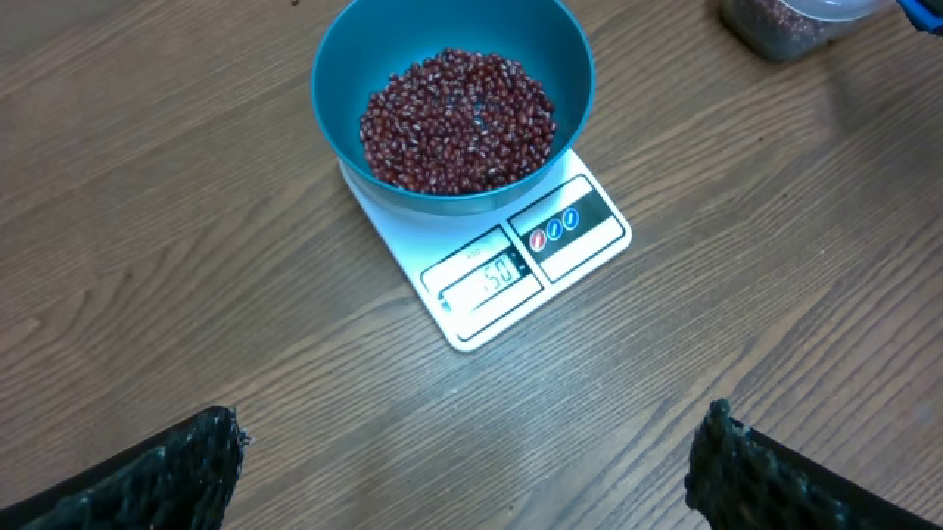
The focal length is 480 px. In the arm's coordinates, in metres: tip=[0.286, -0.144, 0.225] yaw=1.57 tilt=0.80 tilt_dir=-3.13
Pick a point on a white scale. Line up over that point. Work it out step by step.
White scale: at (489, 262)
Going straight down, the gripper lands at: (476, 436)
Error right in the image ≈ 0.009 m
Error up in the image ≈ 0.114 m
Image right, in the arm's axes = (cos(yaw), sin(yaw)) = (cos(1.57), sin(1.57)) = (0.001, 1.000)
Image up, in the arm's axes = (-sin(yaw), cos(yaw)) = (-1.000, 0.001)
Move = error right × image right + error up × image up = 0.009 × (0.001, 1.000) + 0.114 × (-1.000, 0.001) = (-0.114, 0.009) m
Goal = tip + move = (0.286, -0.144) + (-0.114, 0.009) = (0.172, -0.135) m
Length of the move = √((-0.114)² + 0.009²) = 0.114 m
Lined up before the move (within 0.02 m)? 0.114 ≥ 0.02, so no
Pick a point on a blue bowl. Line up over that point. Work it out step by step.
Blue bowl: at (385, 34)
Going straight down, the gripper lands at: (476, 436)
Error right in the image ≈ -0.064 m
Error up in the image ≈ 0.261 m
Image right, in the arm's axes = (cos(yaw), sin(yaw)) = (cos(1.57), sin(1.57)) = (0.001, 1.000)
Image up, in the arm's axes = (-sin(yaw), cos(yaw)) = (-1.000, 0.001)
Move = error right × image right + error up × image up = -0.064 × (0.001, 1.000) + 0.261 × (-1.000, 0.001) = (-0.261, -0.064) m
Goal = tip + move = (0.286, -0.144) + (-0.261, -0.064) = (0.025, -0.208) m
Length of the move = √((-0.261)² + (-0.064)²) = 0.269 m
Lined up before the move (within 0.02 m)? 0.269 ≥ 0.02, so no
